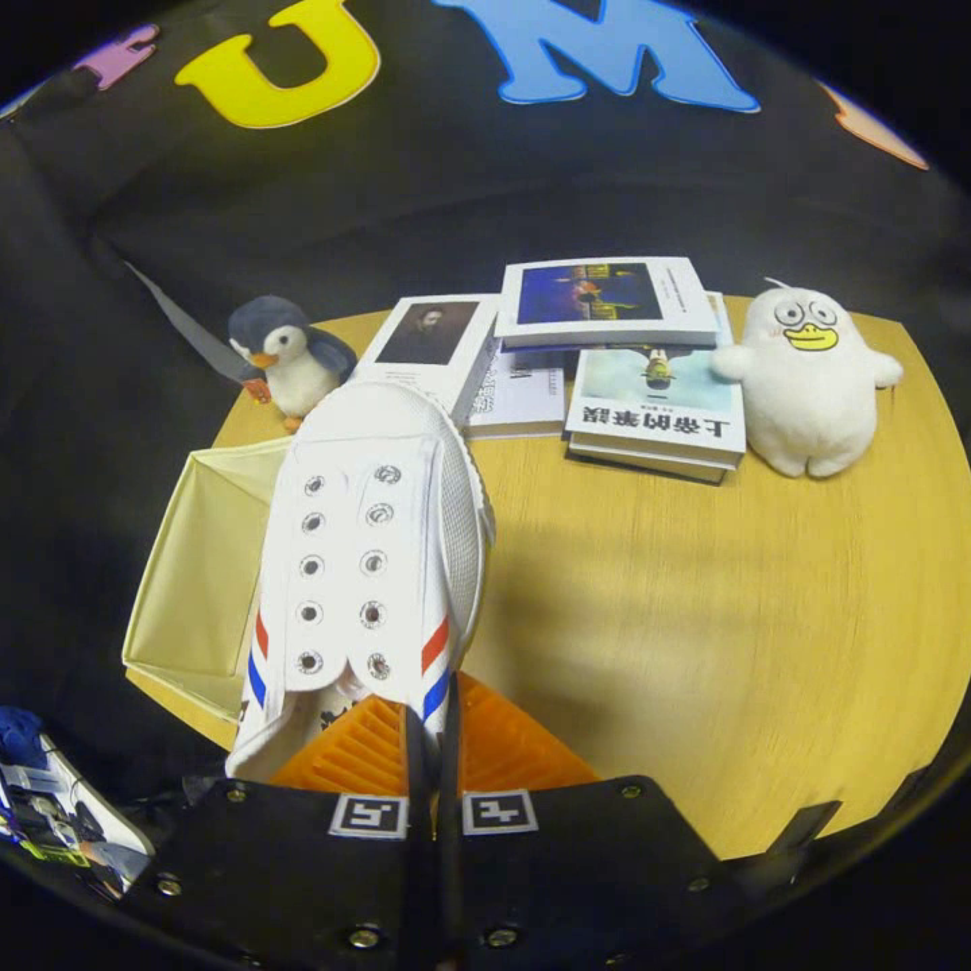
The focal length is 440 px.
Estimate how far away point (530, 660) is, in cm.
38.0
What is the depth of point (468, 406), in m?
0.501
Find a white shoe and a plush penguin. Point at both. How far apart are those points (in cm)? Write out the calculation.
White shoe: pixel (382, 514), depth ~ 13.5 cm
Plush penguin: pixel (304, 359), depth ~ 53.6 cm
Offset in the image plane ~ 27.0 cm
Depth offset = 53.6 - 13.5 = 40.1 cm
Total distance = sqrt(offset in the image plane**2 + depth offset**2) = sqrt(27.0**2 + 40.1**2) = 48.3 cm
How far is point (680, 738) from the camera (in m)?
0.289
